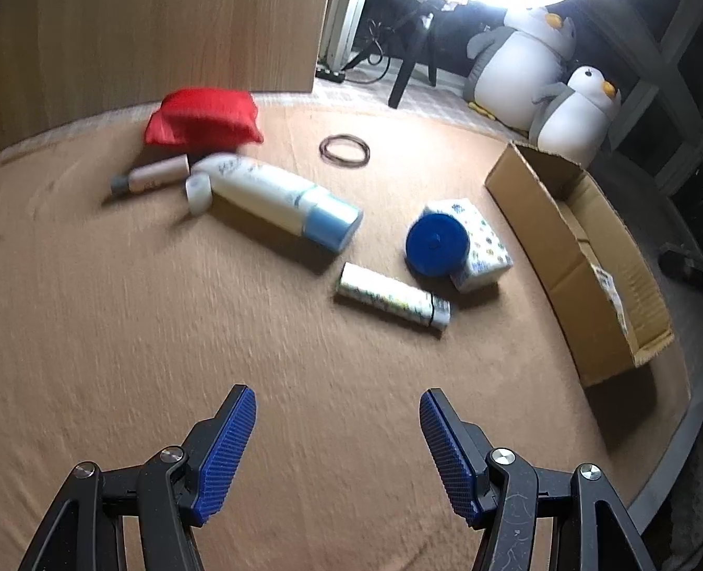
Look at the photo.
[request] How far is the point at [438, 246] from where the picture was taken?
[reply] 9.1 inches
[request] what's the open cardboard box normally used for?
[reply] Holding or packing items.
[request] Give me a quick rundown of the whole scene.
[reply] A two-fingered gripper with blue ridged pads is over a table with a brown cloth. On the cloth are a red pouch-like item, a white bottle with a light blue cap, small tubes, a dark ring, a round blue object against a patterned white pack, and an open cardboard box. Two penguin figures and a black stand are in the background under a bright light.
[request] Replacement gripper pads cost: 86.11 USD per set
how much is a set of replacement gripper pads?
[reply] A set of replacement gripper pads costs 86.11 USD.
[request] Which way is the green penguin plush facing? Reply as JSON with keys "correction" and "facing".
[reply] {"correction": "There's no green penguin; the two penguins are grey and white.", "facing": "right"}
